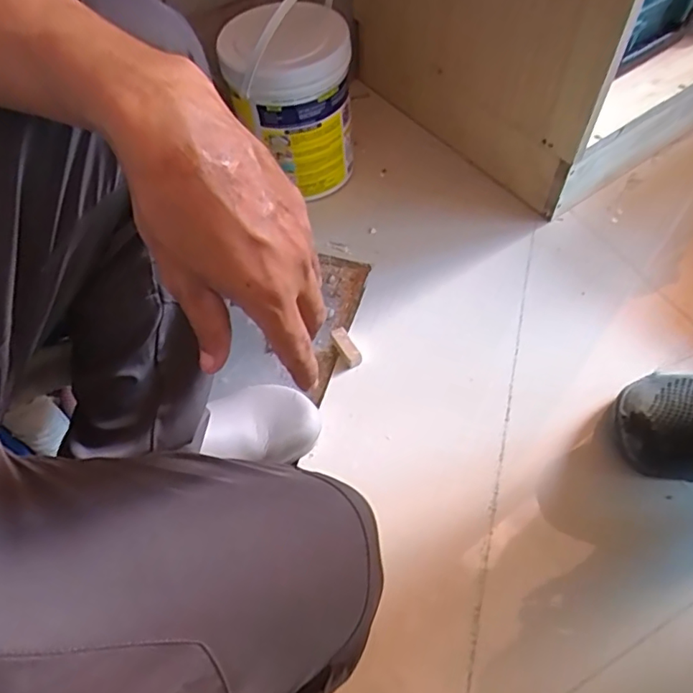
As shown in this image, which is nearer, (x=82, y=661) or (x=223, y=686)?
(x=82, y=661)

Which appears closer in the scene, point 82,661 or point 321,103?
point 82,661

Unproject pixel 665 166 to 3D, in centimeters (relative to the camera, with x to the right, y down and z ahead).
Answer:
(51.3, -28.9, 89.6)

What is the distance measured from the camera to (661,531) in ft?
1.911

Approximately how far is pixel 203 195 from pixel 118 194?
15.4 centimetres

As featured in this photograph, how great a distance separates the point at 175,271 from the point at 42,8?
13.4cm

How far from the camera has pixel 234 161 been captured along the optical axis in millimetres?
243

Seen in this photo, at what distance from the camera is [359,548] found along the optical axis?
1.067 feet

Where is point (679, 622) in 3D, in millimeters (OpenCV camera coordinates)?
(317, 263, 531)

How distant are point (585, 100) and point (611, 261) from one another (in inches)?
9.56

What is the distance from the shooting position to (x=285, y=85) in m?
0.737

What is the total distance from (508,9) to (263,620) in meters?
0.551

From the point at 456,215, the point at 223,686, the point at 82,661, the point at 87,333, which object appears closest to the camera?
the point at 82,661

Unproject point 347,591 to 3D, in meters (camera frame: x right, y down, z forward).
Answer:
(0.001, 0.136, 0.309)

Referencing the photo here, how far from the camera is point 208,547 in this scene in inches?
11.67

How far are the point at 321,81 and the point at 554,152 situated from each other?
32.2 cm

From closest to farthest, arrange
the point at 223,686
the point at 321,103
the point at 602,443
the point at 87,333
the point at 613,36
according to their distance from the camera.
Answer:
the point at 223,686 < the point at 87,333 < the point at 613,36 < the point at 602,443 < the point at 321,103

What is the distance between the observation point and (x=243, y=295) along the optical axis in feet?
0.851

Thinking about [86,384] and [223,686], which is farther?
[86,384]

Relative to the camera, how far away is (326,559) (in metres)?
0.310

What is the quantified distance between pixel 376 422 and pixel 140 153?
18.75 inches

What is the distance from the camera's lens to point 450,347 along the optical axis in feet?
2.341

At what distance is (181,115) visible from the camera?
0.759 feet
